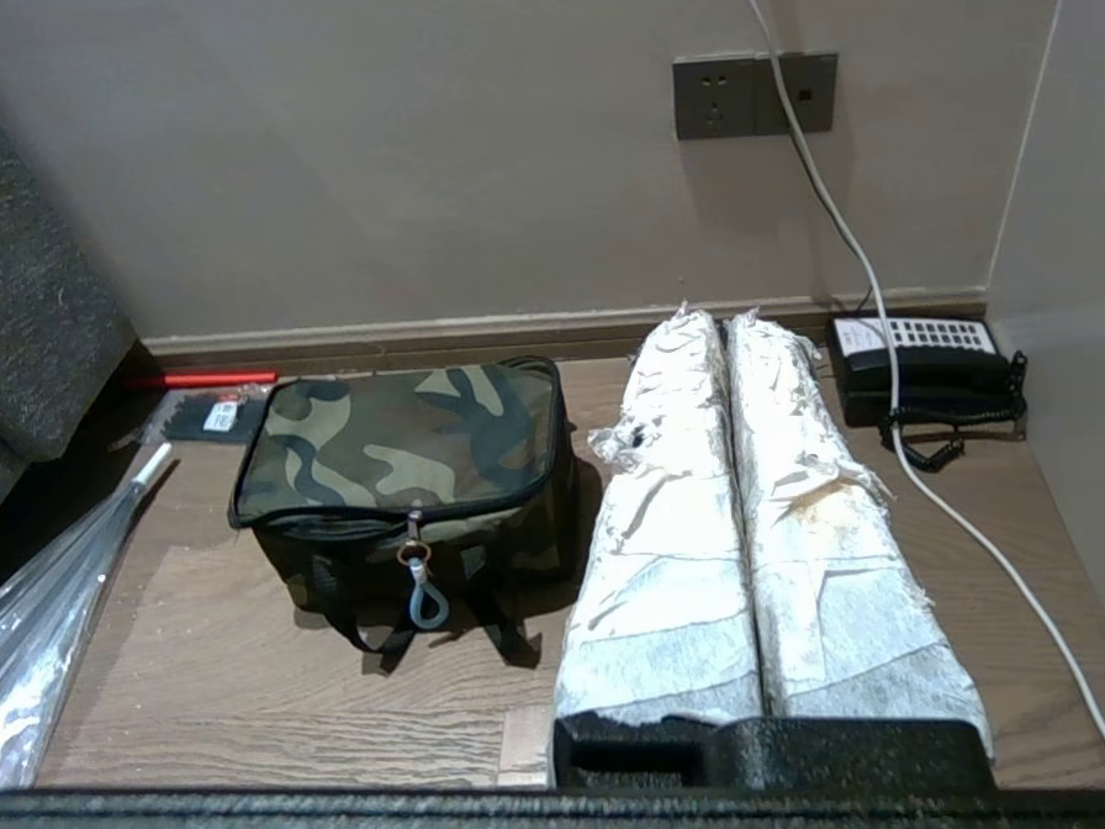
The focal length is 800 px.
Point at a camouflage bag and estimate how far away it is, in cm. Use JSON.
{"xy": [406, 487], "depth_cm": 75.4}
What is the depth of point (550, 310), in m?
1.082
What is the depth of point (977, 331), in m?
1.057
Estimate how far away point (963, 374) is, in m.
0.955
